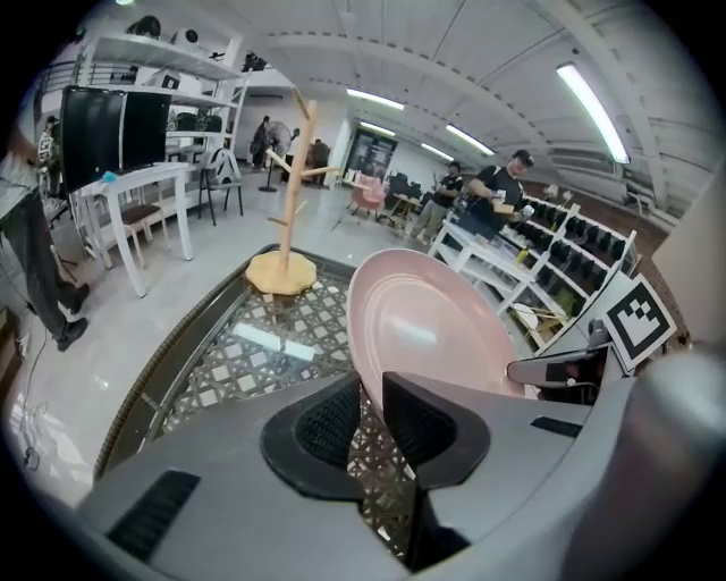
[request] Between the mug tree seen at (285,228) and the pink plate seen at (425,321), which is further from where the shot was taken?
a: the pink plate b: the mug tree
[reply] b
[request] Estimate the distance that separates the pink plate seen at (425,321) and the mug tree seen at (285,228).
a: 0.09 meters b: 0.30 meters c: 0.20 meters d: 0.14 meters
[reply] b
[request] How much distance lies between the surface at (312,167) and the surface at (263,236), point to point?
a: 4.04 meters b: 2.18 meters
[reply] a
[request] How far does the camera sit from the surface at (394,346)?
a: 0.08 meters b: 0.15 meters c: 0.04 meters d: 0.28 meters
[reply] b
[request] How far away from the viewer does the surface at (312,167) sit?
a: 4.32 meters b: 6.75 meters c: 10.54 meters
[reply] a
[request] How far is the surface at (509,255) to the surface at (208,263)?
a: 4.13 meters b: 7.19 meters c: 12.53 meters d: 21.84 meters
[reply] a
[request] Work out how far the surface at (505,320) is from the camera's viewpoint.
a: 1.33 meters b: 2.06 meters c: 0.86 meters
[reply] b
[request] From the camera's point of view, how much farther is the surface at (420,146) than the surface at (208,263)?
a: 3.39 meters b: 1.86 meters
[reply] a
